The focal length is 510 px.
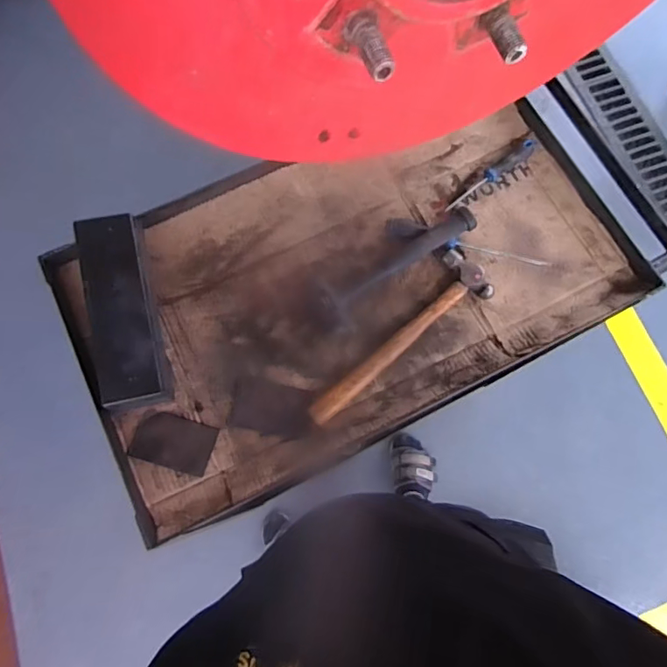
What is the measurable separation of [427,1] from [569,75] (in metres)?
1.925

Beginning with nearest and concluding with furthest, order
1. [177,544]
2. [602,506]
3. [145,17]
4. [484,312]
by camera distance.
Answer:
[145,17]
[177,544]
[484,312]
[602,506]

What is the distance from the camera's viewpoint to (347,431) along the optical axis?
27.86 inches

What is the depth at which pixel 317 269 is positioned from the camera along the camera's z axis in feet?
2.571

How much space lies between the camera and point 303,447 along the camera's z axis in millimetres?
707

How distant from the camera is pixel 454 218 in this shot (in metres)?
0.771

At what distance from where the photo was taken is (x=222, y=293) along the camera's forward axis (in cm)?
79.3

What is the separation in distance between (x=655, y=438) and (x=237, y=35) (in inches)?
64.43

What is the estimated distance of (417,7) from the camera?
21.2 cm

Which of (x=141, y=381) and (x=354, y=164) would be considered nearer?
(x=141, y=381)

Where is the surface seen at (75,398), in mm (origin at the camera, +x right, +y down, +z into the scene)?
(-343, 87, 679)

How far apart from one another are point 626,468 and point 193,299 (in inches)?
49.81

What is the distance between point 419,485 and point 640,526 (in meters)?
0.592

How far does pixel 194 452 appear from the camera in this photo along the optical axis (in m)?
0.720

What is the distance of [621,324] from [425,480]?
0.764 metres

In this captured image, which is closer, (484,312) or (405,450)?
(484,312)

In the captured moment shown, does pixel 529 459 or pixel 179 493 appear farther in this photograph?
pixel 529 459

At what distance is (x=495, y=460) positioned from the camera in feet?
4.738

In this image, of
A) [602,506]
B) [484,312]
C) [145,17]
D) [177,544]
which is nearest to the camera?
[145,17]

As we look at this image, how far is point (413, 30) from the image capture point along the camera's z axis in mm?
232

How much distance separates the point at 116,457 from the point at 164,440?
68 millimetres

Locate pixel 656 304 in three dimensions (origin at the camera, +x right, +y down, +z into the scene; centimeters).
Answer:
(109.3, -9.9, 172.3)

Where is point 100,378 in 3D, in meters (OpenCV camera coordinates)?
(-0.318, 0.061, 0.694)
